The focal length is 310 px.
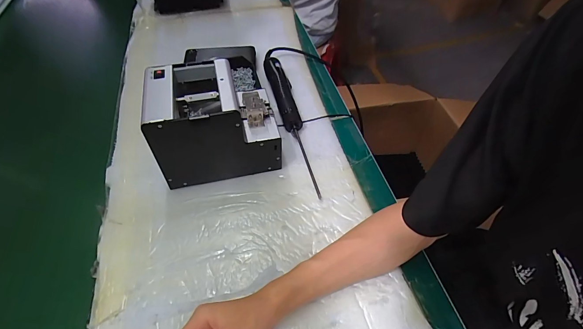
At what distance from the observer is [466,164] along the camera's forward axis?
1.064 ft

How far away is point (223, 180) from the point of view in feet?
1.646

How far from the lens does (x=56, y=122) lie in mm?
1565

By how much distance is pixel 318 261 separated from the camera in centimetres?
36.7

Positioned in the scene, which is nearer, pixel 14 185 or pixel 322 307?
pixel 322 307

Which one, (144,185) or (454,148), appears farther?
(144,185)

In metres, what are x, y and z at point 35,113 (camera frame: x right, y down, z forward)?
(-1.248, -0.247, 1.518)

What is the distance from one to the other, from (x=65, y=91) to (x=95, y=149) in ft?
1.100

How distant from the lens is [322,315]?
0.376 m

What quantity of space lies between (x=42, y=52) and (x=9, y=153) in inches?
21.88

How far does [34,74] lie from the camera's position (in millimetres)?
1419

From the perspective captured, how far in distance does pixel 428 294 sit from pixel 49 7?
1603 mm

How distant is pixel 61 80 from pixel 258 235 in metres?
1.517

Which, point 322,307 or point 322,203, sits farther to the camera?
point 322,203

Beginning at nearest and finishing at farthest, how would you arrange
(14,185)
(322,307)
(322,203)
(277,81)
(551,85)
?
(551,85) < (322,307) < (322,203) < (277,81) < (14,185)

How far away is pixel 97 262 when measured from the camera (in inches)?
16.71

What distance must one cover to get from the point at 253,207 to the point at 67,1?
1.280 m

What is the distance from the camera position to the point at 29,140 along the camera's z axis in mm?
1556

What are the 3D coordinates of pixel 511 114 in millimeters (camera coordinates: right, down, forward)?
(189, -43, 264)

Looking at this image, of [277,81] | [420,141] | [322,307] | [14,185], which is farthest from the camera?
[14,185]

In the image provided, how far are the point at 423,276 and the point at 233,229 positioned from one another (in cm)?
26.6

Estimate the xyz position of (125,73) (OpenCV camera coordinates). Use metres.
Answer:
(-0.363, -0.199, 0.681)

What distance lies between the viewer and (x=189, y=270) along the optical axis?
410 mm
